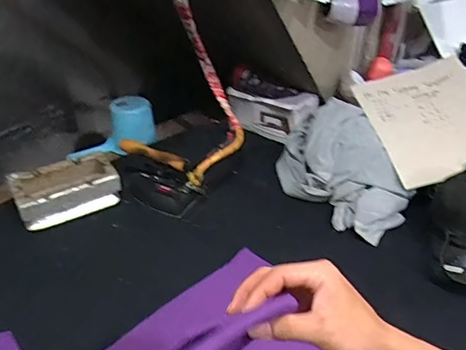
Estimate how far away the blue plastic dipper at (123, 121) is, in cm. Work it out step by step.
Opposite edges: (68, 154), (153, 142)
Actual size parallel to the image plane ≈ 24.7 cm
Size in pixels = sqrt((153 - 68)^2 + (154 - 142)^2) = 86 px
Focal length ≈ 460 px
Distance from the camera = focal length * actual size / size in pixels = 460 * 24.7 / 86 = 132.1 cm
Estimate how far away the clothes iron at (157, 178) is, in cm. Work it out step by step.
Opposite edges: (120, 142), (204, 193)
Actual size parallel to the image plane ≈ 22.9 cm
Size in pixels = sqrt((204 - 120)^2 + (193 - 142)^2) = 98 px
Distance from the camera = focal length * actual size / size in pixels = 460 * 22.9 / 98 = 107.5 cm
